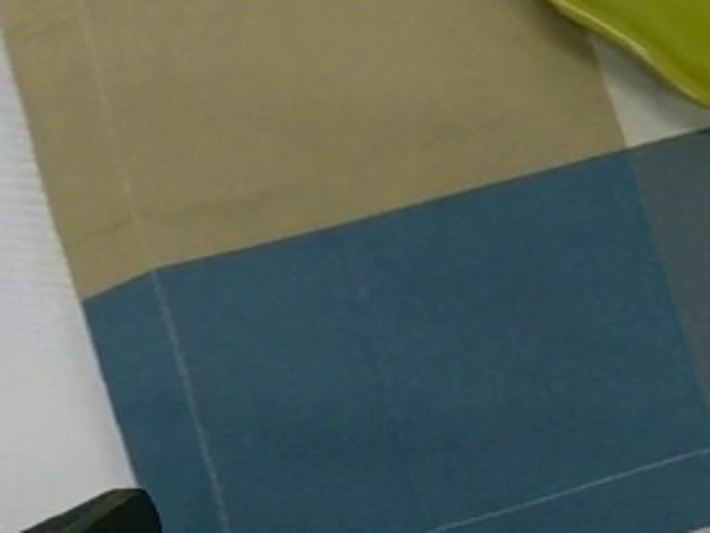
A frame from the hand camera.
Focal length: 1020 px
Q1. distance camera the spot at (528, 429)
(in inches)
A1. 11.1 in.

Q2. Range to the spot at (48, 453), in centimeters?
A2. 28.5 cm.

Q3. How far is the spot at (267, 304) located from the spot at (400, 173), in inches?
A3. 2.0 in.

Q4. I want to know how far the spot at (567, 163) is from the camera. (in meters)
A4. 0.287 m.

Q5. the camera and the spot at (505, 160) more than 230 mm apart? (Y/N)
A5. Y.

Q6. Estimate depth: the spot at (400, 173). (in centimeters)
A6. 28.8 cm.

